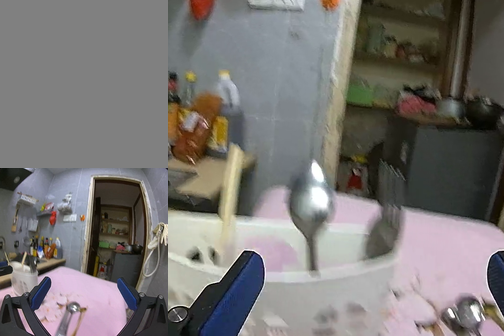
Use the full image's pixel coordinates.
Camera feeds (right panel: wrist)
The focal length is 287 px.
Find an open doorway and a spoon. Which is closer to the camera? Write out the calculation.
Open doorway: at (446, 47), depth ≈ 200.5 cm
Spoon: at (312, 205), depth ≈ 21.9 cm
Compare the depths: 21.9 < 200.5
Closer: spoon
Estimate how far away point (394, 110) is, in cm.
209.5
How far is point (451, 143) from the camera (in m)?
1.298
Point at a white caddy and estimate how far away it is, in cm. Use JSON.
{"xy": [297, 322], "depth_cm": 15.8}
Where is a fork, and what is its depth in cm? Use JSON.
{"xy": [386, 229], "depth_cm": 19.9}
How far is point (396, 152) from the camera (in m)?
1.499
